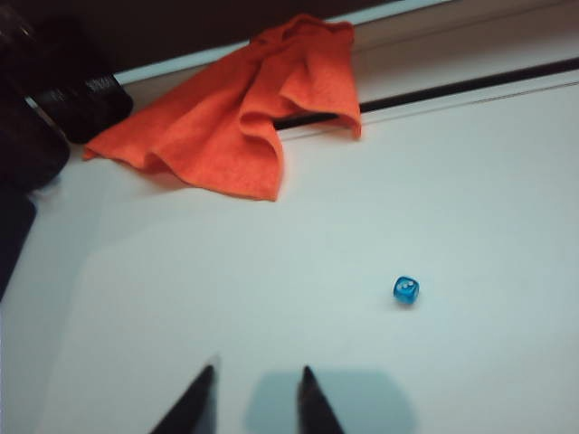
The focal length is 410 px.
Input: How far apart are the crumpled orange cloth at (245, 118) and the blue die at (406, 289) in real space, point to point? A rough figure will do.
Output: 204 millimetres
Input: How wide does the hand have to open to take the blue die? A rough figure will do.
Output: 14 millimetres
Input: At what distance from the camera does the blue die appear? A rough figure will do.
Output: 230 millimetres
